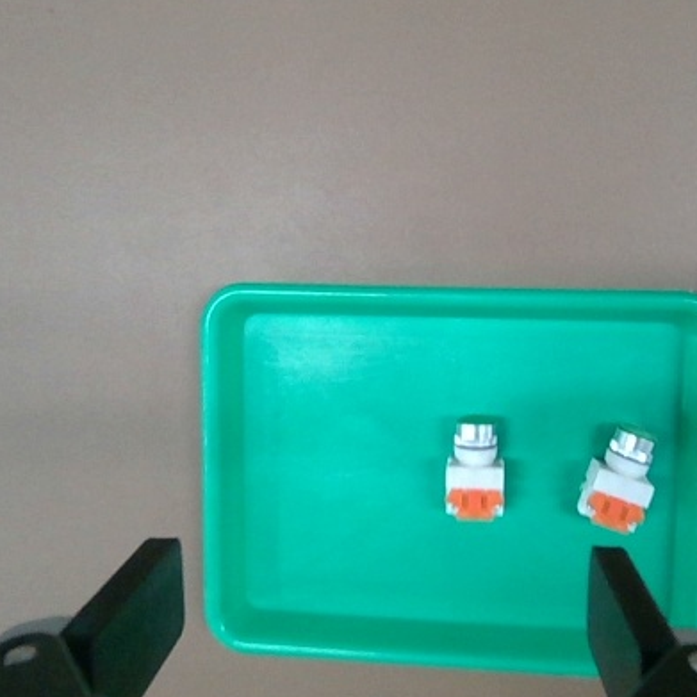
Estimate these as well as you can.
Estimate how far the green tray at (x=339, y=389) sits to the left or right of the gripper tips. Measure in centimeters. Round it. Answer: 5 to the left
how much further forward from the fingertips to the green tray
Measure in centimeters. Round it. Digits only. Answer: 31
